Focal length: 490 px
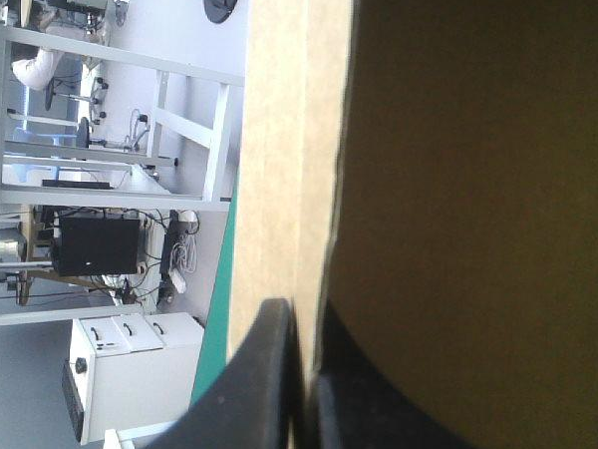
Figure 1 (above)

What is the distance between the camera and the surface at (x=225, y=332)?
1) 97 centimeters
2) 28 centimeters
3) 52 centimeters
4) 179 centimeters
3) 52 centimeters
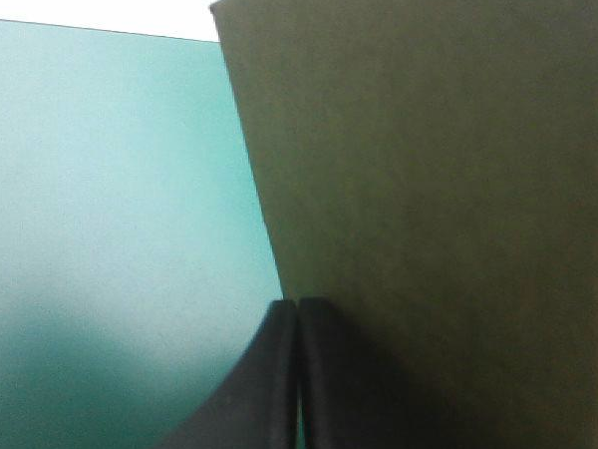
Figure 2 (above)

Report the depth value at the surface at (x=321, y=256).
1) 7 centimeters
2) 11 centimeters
2) 11 centimeters
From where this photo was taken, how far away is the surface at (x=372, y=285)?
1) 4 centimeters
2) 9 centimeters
2) 9 centimeters
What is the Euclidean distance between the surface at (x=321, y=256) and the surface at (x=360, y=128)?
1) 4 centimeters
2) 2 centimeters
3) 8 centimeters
1) 4 centimeters
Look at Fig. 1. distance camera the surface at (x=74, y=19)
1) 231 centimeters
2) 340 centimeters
2) 340 centimeters
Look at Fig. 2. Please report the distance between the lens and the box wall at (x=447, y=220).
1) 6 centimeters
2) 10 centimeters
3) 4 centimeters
1) 6 centimeters
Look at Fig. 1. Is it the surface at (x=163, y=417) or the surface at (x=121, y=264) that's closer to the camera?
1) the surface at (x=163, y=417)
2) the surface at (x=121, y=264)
1) the surface at (x=163, y=417)
